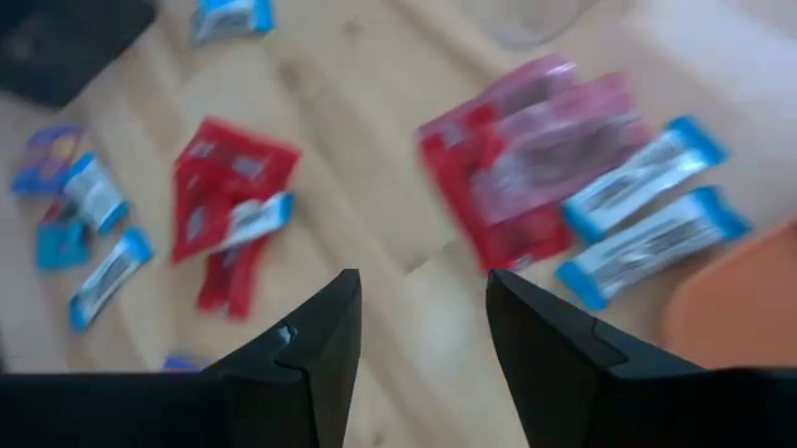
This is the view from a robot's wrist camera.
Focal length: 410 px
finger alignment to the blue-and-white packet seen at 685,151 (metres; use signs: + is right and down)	0.153, -0.013
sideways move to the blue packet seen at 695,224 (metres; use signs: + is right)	0.151
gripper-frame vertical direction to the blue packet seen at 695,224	down
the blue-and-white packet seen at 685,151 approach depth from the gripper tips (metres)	0.132
